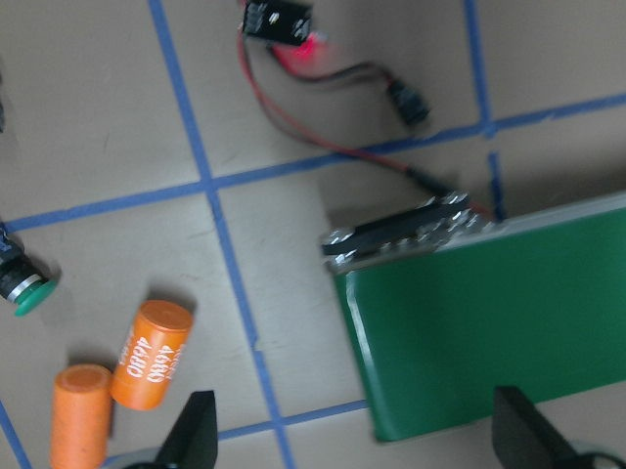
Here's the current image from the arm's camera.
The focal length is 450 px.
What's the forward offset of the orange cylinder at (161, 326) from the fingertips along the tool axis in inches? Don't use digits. Eight inches.
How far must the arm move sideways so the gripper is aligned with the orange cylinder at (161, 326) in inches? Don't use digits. Five inches left.
